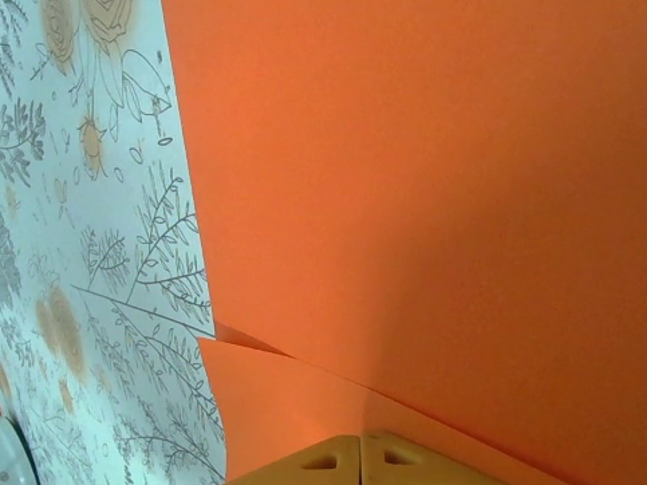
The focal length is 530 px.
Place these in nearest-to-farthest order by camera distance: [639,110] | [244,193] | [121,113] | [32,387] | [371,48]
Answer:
[639,110] → [371,48] → [244,193] → [121,113] → [32,387]

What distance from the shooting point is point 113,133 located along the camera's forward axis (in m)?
0.152

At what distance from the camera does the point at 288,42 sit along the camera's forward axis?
0.283 feet

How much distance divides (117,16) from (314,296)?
0.295 ft

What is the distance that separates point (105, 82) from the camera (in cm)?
14.9

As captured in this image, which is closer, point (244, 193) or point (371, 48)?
point (371, 48)

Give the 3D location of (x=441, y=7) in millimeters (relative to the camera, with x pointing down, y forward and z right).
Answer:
(-28, 63, 14)

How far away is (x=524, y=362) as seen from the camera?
2.51 inches

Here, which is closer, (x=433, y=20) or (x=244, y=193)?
(x=433, y=20)

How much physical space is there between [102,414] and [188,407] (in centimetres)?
10.2

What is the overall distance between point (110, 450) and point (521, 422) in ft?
0.731

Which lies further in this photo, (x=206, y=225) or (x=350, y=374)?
(x=206, y=225)

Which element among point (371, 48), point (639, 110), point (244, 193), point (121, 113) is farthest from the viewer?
point (121, 113)

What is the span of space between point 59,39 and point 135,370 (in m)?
0.108

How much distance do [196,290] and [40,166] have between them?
124mm

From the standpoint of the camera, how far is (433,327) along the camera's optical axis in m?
0.074

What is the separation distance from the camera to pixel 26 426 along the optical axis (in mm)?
436

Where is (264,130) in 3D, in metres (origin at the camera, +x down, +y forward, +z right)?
(-0.020, 0.096, -0.010)

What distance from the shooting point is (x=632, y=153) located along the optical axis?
0.050 m

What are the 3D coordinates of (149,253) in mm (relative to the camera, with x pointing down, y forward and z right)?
(3, 151, -49)

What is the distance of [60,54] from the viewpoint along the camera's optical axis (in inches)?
6.76

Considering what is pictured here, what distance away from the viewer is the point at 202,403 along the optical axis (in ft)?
0.477
